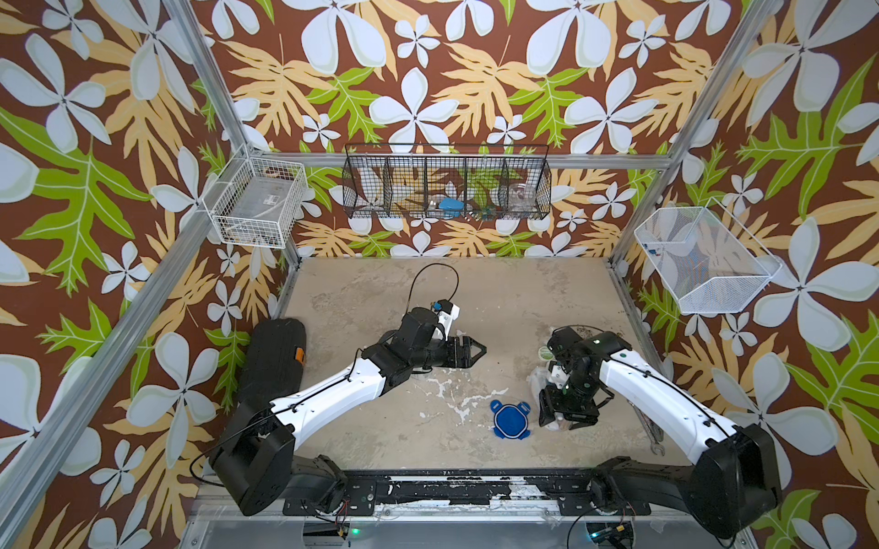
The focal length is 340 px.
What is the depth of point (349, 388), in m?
0.526
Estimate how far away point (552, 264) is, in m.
1.229
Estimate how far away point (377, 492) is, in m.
0.763
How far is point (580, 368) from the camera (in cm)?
60.1
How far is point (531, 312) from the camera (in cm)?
108.4
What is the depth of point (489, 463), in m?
0.810
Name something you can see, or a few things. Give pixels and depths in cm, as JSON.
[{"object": "black base rail", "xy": [566, 492], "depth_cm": 76.0}]
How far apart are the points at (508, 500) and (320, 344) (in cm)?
65.3
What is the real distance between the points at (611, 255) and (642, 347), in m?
0.385
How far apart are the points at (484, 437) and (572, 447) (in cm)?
21.7
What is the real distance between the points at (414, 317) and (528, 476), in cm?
49.0
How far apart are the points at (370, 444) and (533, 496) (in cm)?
40.3
